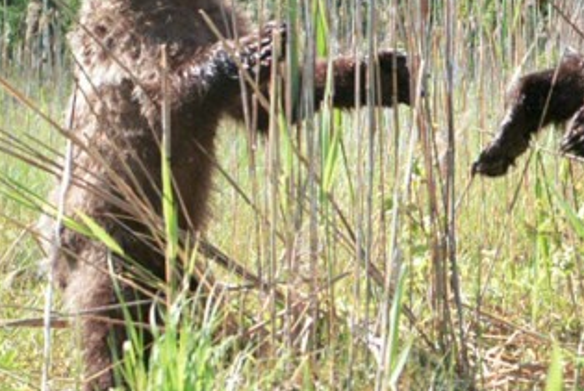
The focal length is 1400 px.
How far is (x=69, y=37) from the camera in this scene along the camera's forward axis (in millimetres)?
5224

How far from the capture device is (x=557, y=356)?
2.25 meters

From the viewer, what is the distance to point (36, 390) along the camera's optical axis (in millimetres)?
4017

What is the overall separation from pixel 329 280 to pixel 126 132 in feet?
4.33

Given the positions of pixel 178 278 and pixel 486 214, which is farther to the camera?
pixel 486 214

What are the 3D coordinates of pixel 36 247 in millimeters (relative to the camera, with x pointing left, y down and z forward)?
(1233, 249, 6844)

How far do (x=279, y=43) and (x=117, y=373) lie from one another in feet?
3.20

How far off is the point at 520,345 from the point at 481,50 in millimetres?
1419

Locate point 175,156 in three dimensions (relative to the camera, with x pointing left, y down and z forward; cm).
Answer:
(40, -13, 484)

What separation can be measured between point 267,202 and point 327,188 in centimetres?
19

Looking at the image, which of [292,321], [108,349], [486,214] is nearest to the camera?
[292,321]

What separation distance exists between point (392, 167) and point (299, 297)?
1.19 meters

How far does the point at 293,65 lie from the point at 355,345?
78 centimetres

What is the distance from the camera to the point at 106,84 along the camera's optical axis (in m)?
4.89

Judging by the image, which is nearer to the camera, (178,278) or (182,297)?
(182,297)

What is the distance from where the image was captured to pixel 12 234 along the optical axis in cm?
658

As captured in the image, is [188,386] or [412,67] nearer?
[188,386]

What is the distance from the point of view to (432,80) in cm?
431

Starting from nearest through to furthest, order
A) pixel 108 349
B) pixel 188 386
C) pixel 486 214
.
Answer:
pixel 188 386
pixel 108 349
pixel 486 214

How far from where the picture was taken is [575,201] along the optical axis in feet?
16.9

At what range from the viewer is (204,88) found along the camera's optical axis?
15.1ft

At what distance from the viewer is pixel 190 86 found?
4.65 meters

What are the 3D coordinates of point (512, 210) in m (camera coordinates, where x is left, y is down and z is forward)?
(-0.82, 0.06, 5.16)
